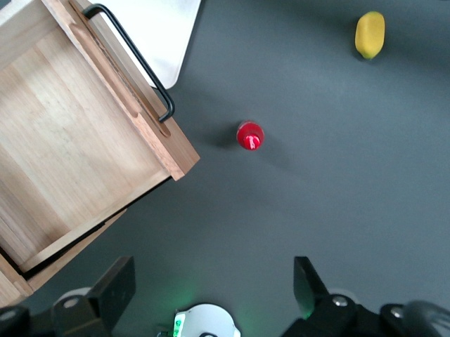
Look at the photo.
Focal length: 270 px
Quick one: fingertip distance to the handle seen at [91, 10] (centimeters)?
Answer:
35.0
